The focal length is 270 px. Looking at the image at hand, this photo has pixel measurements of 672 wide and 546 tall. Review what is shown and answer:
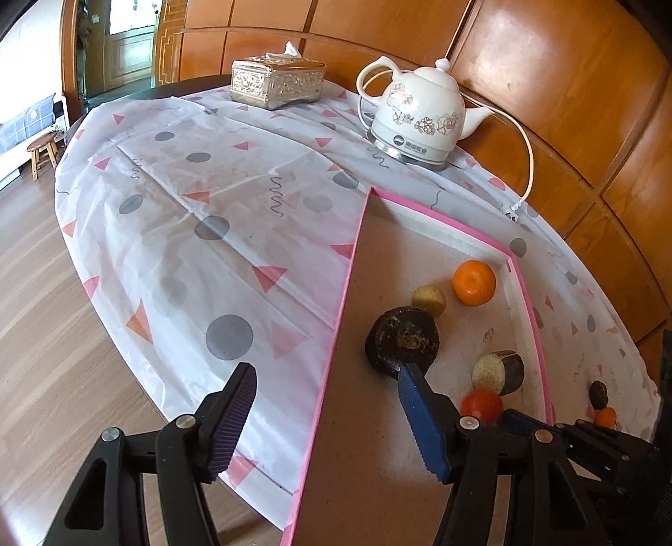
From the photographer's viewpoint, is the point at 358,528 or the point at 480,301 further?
the point at 480,301

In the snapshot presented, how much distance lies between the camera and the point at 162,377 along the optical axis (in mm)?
148

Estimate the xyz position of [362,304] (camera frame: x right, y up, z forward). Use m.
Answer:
(0.019, -0.023, 0.199)

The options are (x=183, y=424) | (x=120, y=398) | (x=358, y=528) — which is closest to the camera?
(x=183, y=424)

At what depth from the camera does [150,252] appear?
180 mm

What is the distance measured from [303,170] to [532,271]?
342 mm

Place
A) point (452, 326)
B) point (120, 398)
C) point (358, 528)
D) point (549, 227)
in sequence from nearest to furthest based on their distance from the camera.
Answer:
point (358, 528), point (120, 398), point (452, 326), point (549, 227)

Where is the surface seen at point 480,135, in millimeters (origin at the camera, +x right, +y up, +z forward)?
(288, 280, 440)

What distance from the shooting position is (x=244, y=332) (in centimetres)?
16.3

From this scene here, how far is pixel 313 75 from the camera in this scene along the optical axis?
17.79 inches

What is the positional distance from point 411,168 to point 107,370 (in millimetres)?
441

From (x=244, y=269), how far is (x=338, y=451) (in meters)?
0.138

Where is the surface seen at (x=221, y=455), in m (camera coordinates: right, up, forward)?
(-0.034, -0.053, 0.062)

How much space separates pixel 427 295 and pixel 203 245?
0.175m

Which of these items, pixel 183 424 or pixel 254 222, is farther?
pixel 254 222

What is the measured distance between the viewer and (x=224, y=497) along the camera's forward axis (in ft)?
0.383

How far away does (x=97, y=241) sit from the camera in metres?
0.182

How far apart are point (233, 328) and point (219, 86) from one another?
64.4cm

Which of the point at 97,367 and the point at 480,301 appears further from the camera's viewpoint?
the point at 480,301

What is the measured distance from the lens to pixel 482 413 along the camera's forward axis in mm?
141

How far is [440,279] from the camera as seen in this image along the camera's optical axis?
242mm

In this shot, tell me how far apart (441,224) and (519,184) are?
0.332 m

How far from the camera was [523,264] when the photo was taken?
0.325m
